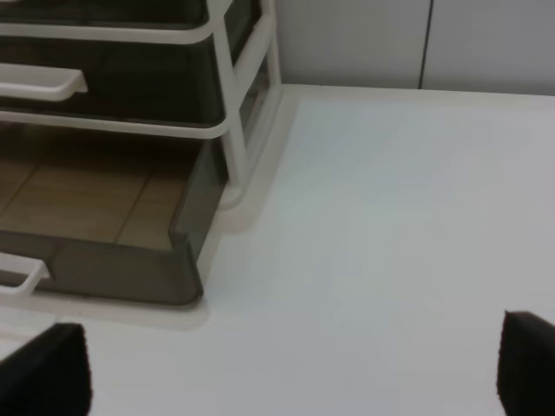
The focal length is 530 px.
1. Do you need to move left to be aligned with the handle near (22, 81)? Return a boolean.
True
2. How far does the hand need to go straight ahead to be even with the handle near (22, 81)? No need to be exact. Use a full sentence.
The approach-axis offset between the TCP and the handle near (22, 81) is 359 millimetres.
